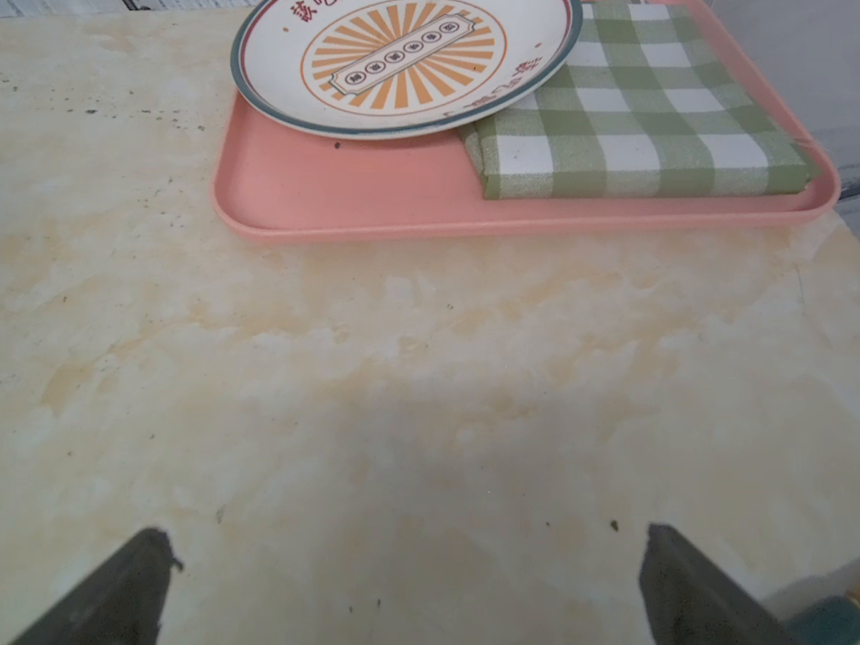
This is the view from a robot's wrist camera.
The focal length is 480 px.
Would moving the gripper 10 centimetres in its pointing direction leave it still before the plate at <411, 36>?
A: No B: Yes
B
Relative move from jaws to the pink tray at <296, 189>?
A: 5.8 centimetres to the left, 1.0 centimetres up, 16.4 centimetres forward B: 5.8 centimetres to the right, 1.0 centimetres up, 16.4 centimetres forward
A
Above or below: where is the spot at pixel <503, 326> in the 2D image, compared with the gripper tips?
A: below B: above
B
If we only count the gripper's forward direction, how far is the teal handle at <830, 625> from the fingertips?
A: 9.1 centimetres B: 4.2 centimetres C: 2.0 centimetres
C
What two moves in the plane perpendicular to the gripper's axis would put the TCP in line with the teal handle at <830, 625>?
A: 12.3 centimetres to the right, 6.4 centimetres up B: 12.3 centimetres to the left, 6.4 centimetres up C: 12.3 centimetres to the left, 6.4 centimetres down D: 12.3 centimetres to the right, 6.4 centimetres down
D
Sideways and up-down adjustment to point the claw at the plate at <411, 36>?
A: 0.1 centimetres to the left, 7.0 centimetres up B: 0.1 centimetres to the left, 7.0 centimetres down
A
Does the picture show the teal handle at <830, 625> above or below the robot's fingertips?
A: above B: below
B
